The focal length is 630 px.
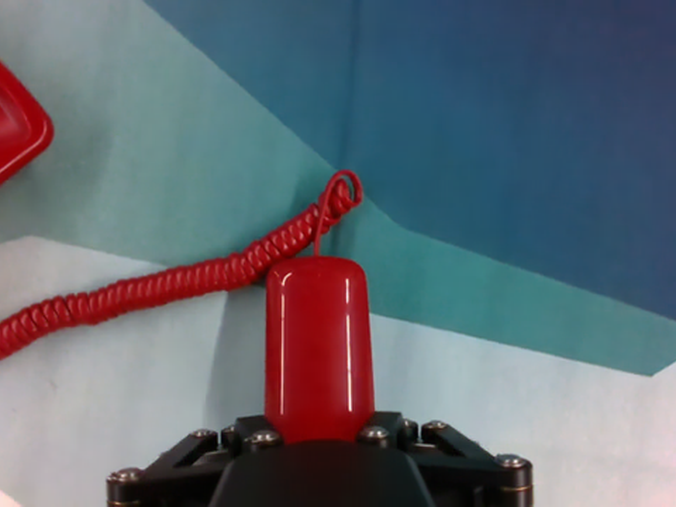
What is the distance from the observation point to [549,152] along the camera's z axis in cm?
31.1

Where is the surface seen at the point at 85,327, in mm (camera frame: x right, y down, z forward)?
(-116, 34, 289)

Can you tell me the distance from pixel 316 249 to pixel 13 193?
0.141 m

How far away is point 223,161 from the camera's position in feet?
0.978

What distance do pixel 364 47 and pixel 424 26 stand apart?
3.1 cm

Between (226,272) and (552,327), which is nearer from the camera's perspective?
(226,272)

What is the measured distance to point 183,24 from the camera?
300mm

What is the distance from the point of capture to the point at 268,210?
0.981 feet

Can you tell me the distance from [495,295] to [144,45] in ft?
0.666

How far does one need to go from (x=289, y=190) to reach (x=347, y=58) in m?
0.069

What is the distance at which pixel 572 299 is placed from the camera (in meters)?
0.309

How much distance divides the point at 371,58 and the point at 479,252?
10.7 cm

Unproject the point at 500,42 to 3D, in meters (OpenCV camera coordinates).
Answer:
(0.079, -0.102, 0.312)

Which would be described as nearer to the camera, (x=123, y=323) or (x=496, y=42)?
(x=123, y=323)

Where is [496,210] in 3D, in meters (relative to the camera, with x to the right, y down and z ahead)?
(0.076, -0.021, 0.308)

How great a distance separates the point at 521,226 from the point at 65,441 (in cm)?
23.5

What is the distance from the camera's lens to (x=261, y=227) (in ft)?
0.979

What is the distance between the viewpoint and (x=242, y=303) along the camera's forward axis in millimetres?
295

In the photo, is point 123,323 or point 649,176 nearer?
point 123,323

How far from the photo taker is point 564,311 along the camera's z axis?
12.13 inches

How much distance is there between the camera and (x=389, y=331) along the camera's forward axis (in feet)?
0.989
